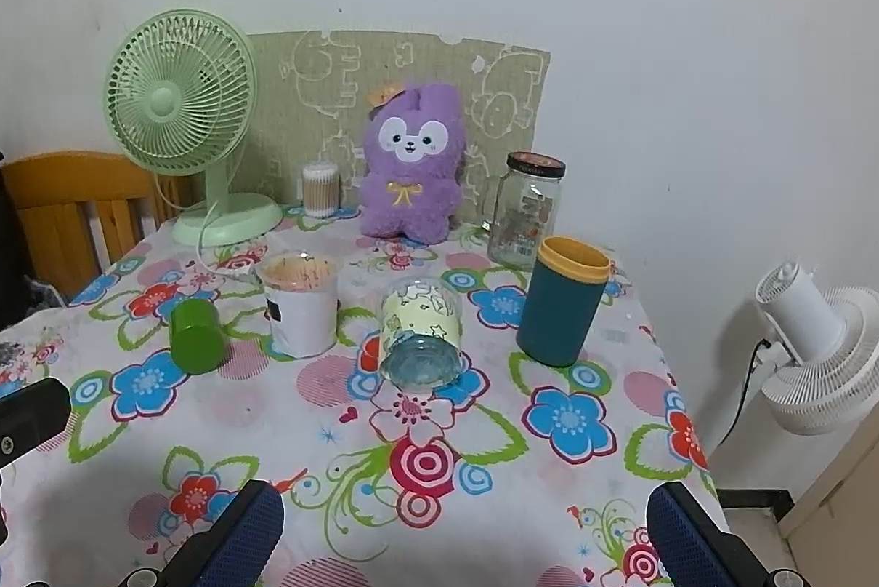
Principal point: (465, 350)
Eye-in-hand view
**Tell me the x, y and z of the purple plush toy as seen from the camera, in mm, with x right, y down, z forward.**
(-62, -282, 527)

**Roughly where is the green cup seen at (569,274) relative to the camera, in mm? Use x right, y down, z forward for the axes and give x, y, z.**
(86, -69, 355)

